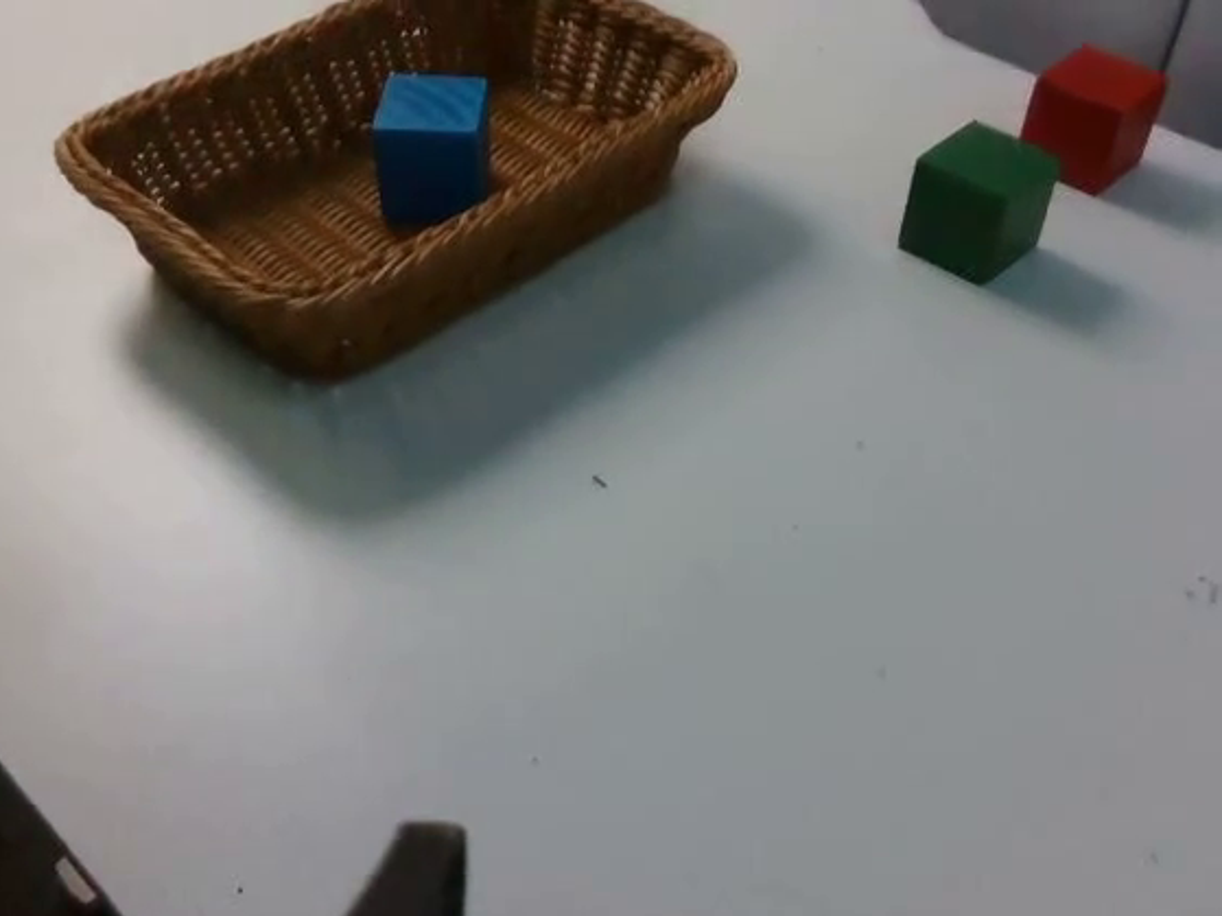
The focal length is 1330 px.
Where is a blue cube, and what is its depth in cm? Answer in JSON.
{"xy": [433, 147], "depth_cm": 62.7}
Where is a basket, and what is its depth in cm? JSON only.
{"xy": [326, 331], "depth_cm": 55.5}
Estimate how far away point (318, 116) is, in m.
0.705
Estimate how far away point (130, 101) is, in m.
0.640
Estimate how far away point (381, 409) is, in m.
0.585
